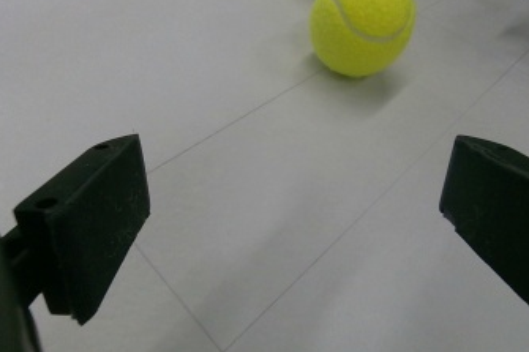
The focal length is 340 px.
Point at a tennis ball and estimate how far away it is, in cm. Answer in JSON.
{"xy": [362, 21], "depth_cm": 19.5}
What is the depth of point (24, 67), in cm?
21.6
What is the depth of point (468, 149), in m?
0.085
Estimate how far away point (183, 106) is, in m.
0.211
